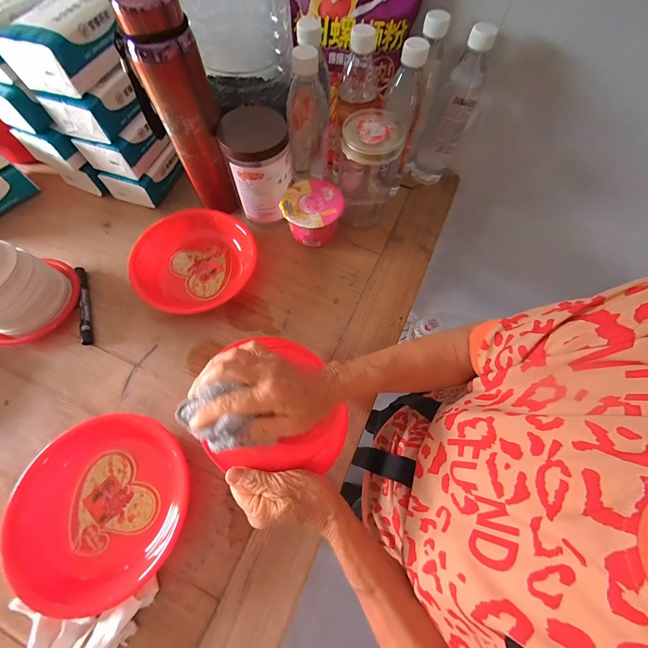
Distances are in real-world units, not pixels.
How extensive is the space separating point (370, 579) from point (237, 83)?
0.68m

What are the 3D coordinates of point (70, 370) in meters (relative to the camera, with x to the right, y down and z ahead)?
(-0.366, 0.067, 0.425)

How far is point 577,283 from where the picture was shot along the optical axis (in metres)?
0.67

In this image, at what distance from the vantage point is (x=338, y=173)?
56.2 centimetres

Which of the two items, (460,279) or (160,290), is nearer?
(160,290)

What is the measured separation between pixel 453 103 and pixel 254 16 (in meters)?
0.36

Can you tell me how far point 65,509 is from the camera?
1.135 feet

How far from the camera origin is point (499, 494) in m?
0.22

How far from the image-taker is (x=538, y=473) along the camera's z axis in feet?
0.64

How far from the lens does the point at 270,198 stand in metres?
0.47

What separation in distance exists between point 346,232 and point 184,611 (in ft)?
1.83

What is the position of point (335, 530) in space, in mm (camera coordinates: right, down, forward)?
(11, 199, 284)

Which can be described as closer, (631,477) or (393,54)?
(631,477)

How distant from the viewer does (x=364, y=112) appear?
421 millimetres

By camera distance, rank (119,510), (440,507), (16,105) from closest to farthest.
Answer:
(440,507) → (119,510) → (16,105)

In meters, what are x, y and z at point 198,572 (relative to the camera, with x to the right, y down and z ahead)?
(-0.146, 0.289, 0.343)

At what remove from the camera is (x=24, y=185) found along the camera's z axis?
522mm

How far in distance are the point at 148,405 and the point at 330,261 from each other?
35.0 cm

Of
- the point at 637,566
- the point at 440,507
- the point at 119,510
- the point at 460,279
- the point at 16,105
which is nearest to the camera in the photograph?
the point at 637,566

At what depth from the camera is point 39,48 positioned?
34.1cm

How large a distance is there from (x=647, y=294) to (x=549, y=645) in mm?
222

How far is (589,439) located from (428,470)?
0.551 feet

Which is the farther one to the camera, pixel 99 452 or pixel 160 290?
pixel 160 290
